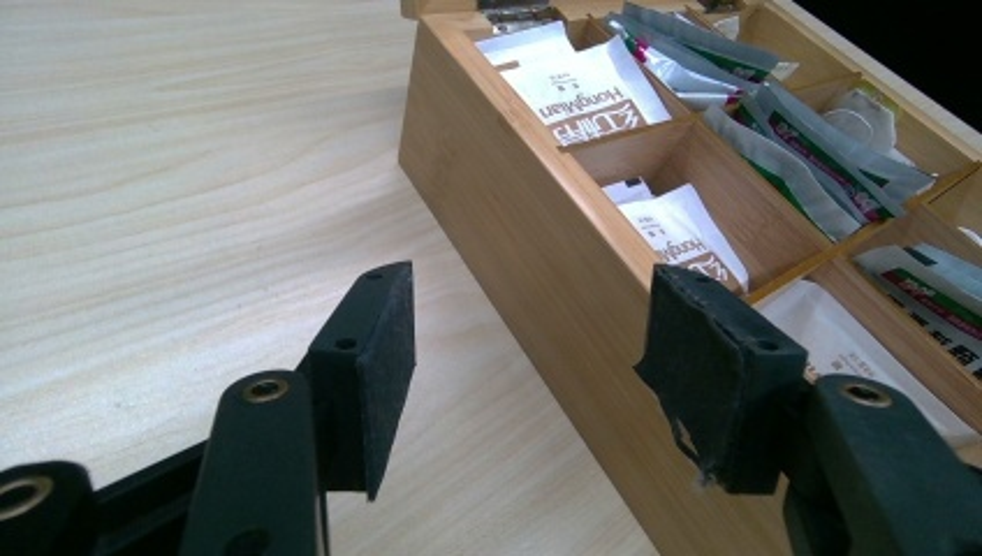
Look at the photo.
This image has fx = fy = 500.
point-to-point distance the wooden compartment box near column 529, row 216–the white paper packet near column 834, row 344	11 centimeters
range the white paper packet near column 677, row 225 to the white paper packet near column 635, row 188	2 centimeters
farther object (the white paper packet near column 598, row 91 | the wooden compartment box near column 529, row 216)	The white paper packet
